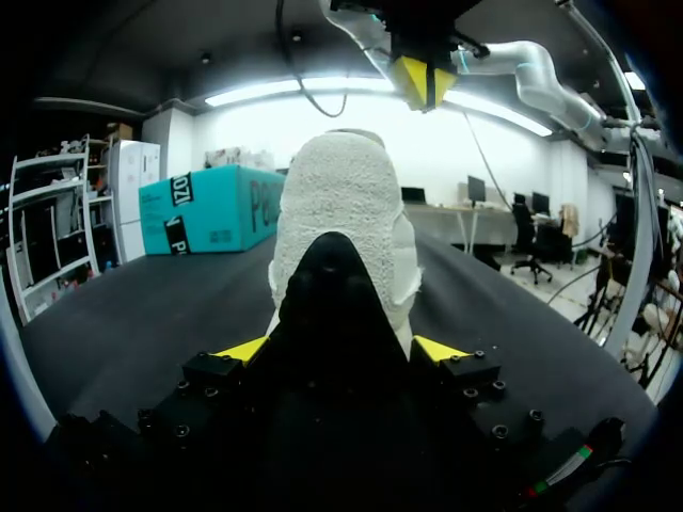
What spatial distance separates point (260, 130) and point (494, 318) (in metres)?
3.658

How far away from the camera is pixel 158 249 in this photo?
0.370 m

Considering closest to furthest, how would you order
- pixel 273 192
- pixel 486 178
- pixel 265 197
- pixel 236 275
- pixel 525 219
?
pixel 236 275 < pixel 265 197 < pixel 273 192 < pixel 525 219 < pixel 486 178

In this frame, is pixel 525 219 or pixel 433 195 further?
pixel 433 195

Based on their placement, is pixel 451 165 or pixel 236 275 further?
pixel 451 165

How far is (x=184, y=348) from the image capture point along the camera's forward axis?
12.3 centimetres

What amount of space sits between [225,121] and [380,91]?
2.500 meters

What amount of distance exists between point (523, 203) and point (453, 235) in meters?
1.304

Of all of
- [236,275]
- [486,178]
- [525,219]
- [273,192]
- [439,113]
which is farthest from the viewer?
[486,178]

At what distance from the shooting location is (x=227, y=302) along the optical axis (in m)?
0.195

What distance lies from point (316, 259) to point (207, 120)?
427.7cm

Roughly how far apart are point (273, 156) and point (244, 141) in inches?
25.48

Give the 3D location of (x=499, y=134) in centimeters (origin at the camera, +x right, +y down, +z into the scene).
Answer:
(274.4, -220.9, 273.5)

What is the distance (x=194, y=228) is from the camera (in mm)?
358

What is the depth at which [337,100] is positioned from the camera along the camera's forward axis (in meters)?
2.729

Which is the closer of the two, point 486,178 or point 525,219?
point 525,219

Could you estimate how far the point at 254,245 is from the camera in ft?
1.388

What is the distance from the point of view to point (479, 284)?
231 millimetres

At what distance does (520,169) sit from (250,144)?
4647mm

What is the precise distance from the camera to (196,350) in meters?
0.124

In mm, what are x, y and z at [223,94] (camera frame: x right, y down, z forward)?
(-1683, -2379, 2202)

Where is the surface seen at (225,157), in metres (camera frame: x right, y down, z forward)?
(-1.841, -1.654, 2.946)

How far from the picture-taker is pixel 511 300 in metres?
0.187
